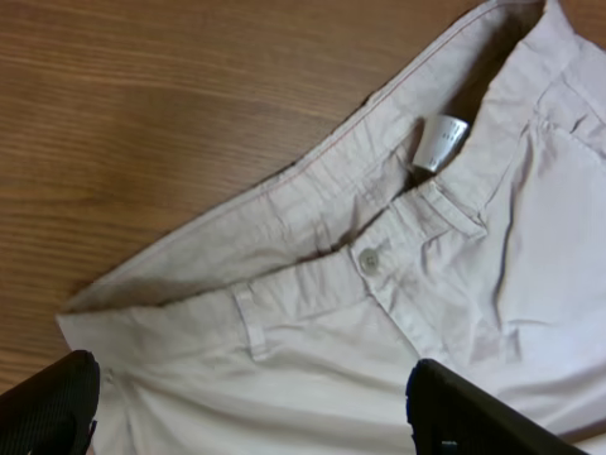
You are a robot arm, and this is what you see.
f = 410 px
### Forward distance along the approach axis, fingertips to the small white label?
Counting only the direction the gripper points, the small white label is ahead of the jaw tips by 23.3 cm.

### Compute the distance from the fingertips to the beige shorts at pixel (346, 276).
Distance from the fingertips to the beige shorts: 22.6 cm.

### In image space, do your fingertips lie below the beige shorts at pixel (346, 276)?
Yes.

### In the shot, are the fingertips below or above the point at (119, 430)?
In the shot, the fingertips are above the point at (119, 430).

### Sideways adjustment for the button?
The left/right gap between the gripper fingers and the button measures 8.5 cm to the right.

